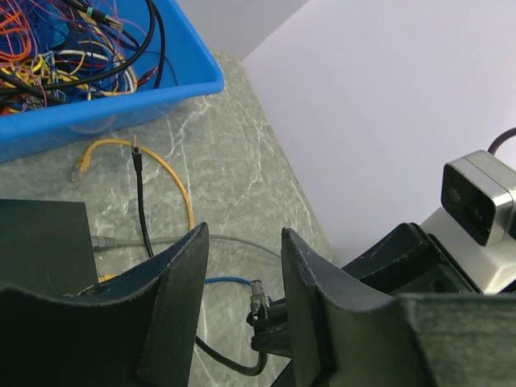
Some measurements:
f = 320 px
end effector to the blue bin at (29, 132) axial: 0.094 meters
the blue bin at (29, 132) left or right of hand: left
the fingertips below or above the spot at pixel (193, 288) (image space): above
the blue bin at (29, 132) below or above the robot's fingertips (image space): above
